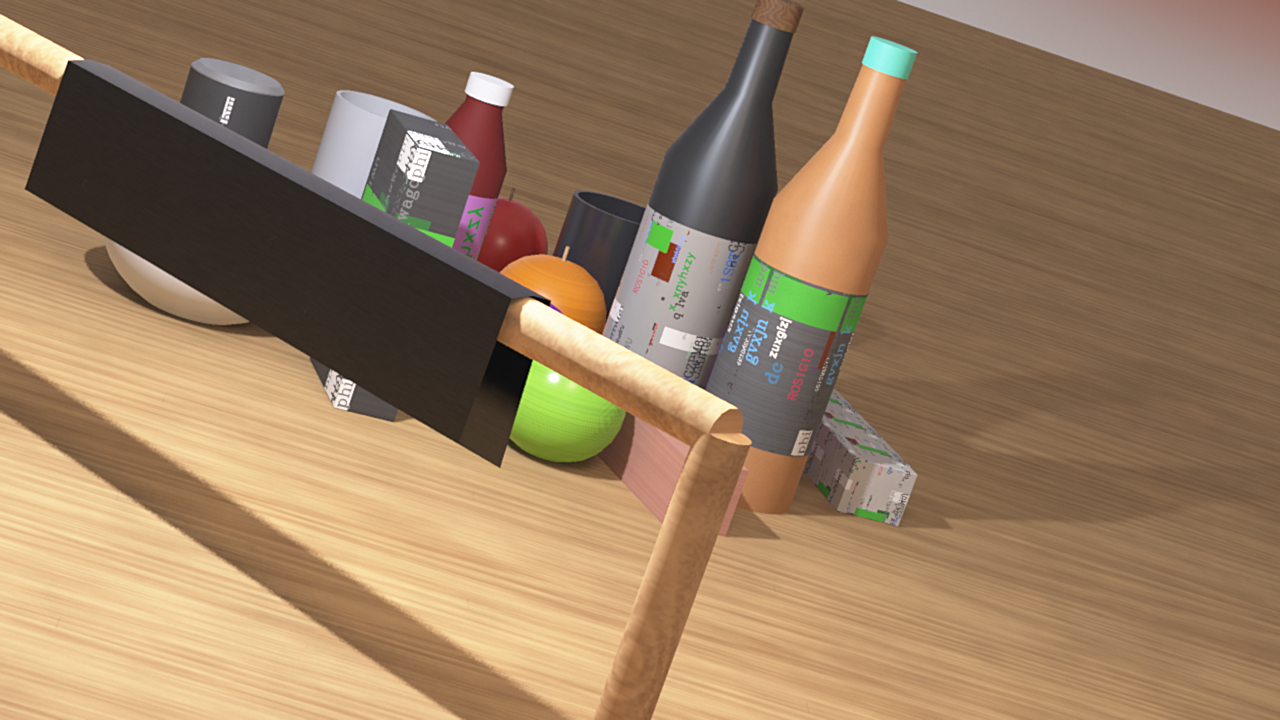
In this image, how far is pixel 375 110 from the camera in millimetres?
2011

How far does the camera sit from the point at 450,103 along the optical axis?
9.252 feet

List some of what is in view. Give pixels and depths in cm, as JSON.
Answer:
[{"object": "box", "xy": [858, 466], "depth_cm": 177.6}]

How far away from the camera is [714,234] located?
5.646 ft

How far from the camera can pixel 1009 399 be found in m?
2.324

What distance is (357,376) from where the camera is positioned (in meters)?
1.246

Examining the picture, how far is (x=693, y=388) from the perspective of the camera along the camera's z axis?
1150mm

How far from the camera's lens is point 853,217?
1.675 m

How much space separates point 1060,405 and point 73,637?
135.5 centimetres

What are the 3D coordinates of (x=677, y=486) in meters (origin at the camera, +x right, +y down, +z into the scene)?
(0.016, 0.053, 1.146)

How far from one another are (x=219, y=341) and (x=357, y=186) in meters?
0.299

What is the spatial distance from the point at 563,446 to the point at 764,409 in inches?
5.39

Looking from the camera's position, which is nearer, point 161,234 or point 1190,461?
point 161,234

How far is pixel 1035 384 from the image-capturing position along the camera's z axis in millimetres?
2427

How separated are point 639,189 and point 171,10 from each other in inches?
20.50

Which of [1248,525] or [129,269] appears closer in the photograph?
[129,269]

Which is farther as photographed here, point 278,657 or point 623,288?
point 623,288

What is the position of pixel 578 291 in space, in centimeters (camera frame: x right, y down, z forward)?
(-4.1, -4.6, 184.2)
